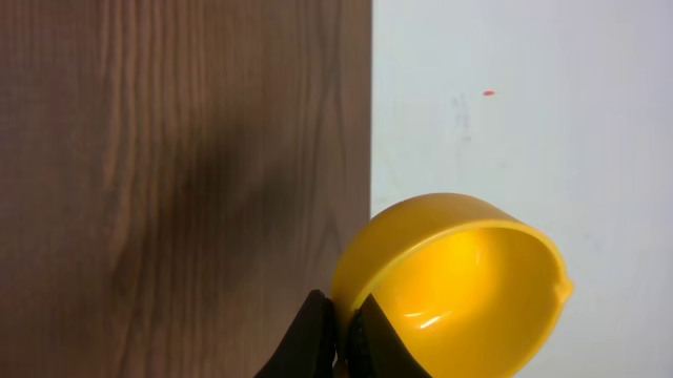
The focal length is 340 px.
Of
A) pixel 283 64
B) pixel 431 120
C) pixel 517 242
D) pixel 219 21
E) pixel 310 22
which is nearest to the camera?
pixel 517 242

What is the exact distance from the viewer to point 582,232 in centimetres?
36.3

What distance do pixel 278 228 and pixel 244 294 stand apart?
0.076 metres

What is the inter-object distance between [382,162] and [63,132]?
374 mm

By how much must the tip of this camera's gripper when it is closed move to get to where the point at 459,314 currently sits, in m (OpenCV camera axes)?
(0.043, 0.010, 0.024)

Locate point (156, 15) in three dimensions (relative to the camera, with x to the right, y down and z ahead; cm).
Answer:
(-14.2, -13.5, 26.2)

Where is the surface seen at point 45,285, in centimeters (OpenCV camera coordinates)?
(-19.1, 6.2, 21.9)

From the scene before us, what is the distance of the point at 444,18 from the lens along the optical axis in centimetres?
43.8

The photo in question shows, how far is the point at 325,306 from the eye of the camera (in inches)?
3.26

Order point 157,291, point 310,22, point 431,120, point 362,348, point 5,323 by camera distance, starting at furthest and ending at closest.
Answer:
point 431,120 → point 310,22 → point 157,291 → point 5,323 → point 362,348

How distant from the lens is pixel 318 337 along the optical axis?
6.7 cm

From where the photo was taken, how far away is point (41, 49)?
211 millimetres

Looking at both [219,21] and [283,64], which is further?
[283,64]

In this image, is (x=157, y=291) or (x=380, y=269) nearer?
(x=380, y=269)

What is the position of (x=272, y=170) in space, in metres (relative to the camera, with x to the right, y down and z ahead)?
(-0.071, -0.020, 0.366)

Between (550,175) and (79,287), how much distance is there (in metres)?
0.446

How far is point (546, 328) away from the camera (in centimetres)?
10.1

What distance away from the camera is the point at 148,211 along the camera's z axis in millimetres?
267

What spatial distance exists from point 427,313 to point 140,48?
27.1 centimetres

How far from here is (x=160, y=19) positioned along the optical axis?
26.4 cm

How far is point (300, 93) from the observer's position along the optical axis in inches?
15.35

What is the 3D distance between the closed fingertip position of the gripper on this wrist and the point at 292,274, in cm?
31.5

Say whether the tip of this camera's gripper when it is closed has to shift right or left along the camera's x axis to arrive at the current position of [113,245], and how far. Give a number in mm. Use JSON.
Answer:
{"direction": "left", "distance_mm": 165}

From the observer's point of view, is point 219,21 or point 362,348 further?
point 219,21

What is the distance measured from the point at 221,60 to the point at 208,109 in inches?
1.88

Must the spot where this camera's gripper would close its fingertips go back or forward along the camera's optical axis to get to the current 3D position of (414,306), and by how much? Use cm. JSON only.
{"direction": "forward", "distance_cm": 2.4}

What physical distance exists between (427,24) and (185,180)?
0.364 meters
